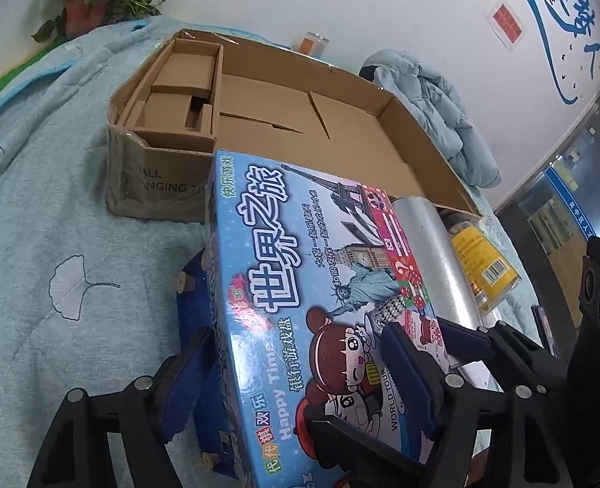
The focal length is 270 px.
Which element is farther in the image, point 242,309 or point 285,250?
point 285,250

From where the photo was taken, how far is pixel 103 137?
21.4 cm

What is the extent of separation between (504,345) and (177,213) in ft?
0.819

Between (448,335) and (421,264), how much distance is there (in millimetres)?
71

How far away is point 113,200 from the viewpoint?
0.177 metres

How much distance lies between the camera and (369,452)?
6.0 centimetres

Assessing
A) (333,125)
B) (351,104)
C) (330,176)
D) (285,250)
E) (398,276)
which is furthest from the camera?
(351,104)

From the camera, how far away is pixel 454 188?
0.362 meters

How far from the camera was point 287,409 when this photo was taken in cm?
8.1

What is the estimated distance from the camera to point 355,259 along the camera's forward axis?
137mm

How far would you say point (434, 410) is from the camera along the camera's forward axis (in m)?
0.060

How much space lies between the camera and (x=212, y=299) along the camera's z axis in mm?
108

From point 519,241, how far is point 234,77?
2.682 meters

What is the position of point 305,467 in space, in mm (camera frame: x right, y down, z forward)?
(2, 81, 71)

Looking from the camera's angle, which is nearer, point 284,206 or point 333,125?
point 284,206

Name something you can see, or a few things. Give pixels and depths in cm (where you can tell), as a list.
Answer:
- board game box (298,324): 10.3 cm
- teal bedspread (40,215)

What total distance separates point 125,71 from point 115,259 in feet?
1.242

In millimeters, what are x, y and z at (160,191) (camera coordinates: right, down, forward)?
(-102, -39, 173)
